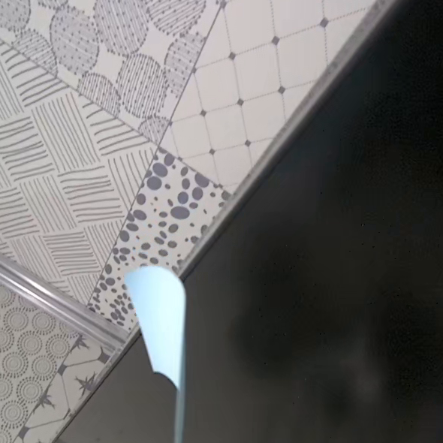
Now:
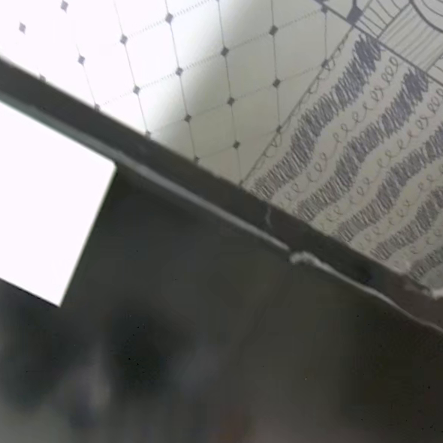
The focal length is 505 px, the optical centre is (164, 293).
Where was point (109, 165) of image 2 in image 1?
moved
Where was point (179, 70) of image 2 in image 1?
out of view
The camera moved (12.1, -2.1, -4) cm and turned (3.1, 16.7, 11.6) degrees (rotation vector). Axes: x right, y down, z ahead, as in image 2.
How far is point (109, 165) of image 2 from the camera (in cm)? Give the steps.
In image 1: it moved, so can't triangulate
Depth by eye ≈ 10.9 cm
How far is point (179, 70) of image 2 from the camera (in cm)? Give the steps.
In image 1: out of view, so can't triangulate
Depth by eye ≈ 46.3 cm
